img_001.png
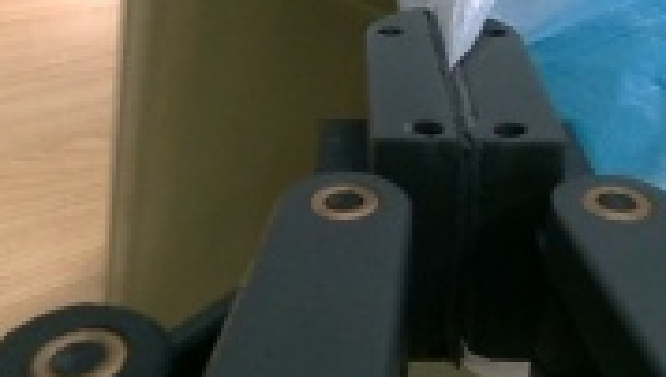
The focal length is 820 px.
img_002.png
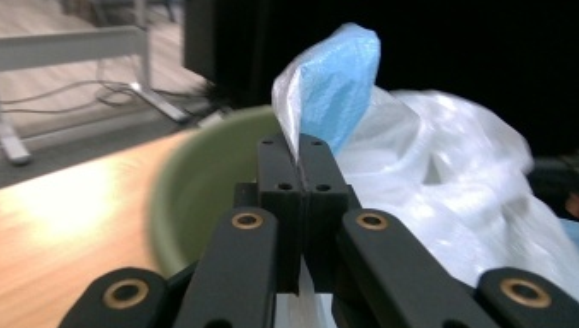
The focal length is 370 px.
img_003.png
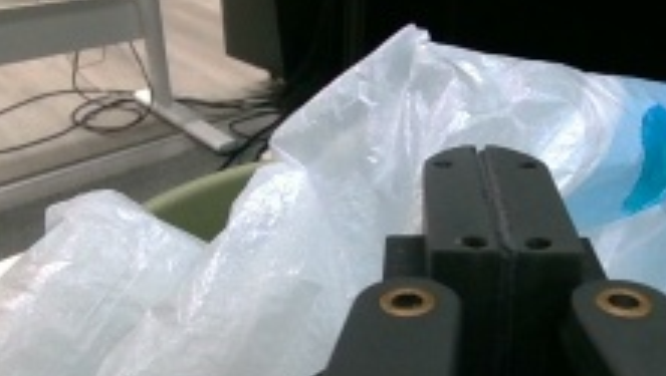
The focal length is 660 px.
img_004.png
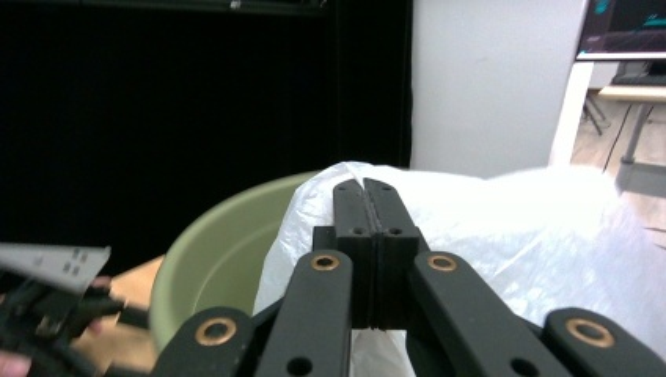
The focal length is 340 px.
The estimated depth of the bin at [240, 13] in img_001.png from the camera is 0.169m.
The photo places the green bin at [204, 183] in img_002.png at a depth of 0.232m.
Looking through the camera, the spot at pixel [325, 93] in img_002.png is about 0.136m away.
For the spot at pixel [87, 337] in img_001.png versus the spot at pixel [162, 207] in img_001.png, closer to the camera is the spot at pixel [87, 337] in img_001.png.
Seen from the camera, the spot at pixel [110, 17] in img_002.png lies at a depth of 2.526m.
